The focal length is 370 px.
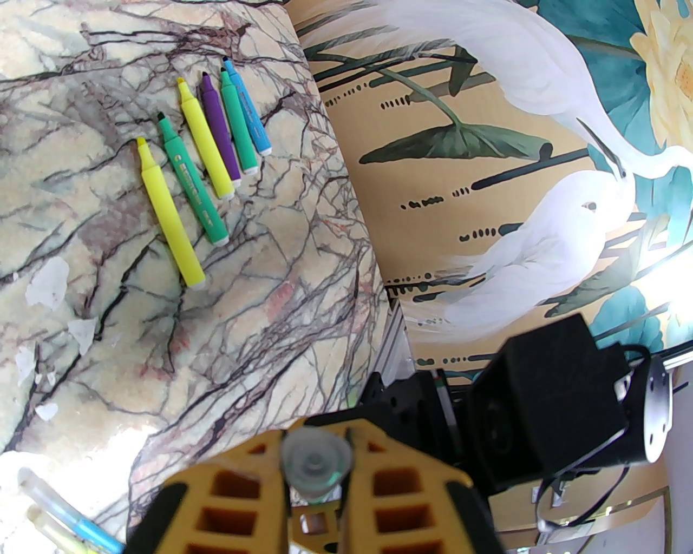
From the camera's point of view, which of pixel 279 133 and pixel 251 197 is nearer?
pixel 251 197

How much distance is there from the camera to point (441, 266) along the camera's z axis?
678 mm

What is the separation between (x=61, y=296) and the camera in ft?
0.567

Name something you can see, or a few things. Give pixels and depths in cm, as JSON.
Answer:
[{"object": "pen cap", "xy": [317, 468], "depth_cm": 7.0}]

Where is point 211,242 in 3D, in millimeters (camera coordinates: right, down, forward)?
(-86, -20, 296)

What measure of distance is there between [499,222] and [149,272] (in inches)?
23.15

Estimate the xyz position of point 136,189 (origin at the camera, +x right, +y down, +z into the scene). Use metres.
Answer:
(-0.128, -0.055, 0.233)

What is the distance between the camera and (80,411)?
0.546 feet

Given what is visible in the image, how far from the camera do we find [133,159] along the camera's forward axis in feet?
0.766

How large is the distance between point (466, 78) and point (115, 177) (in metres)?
0.560

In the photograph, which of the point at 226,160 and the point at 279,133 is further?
the point at 279,133

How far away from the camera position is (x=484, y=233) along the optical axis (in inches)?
24.33

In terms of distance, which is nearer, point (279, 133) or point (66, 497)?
point (66, 497)

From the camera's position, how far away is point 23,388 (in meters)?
0.137

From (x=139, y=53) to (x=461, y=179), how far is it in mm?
545

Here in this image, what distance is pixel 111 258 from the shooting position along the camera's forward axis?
20.9 cm

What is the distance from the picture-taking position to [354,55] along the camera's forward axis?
0.563 meters
